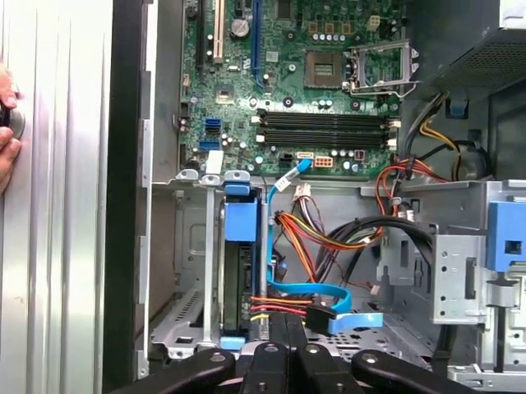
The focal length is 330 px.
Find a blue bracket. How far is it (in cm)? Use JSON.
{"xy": [506, 223], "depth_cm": 20.9}
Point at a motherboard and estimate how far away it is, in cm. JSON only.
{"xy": [269, 67], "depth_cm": 36.2}
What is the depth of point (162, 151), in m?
0.315
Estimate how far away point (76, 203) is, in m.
0.381
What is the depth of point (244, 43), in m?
0.362
